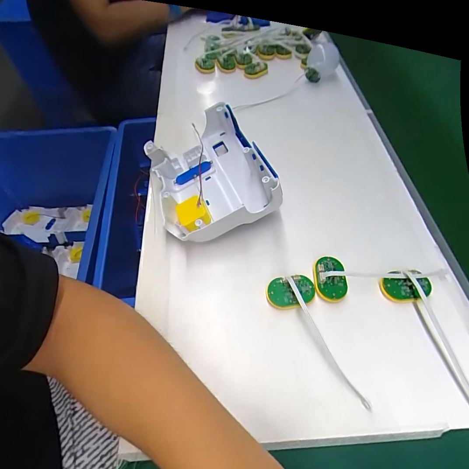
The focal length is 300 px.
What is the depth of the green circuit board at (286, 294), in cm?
33.3
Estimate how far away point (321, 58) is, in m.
0.581
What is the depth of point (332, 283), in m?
0.337
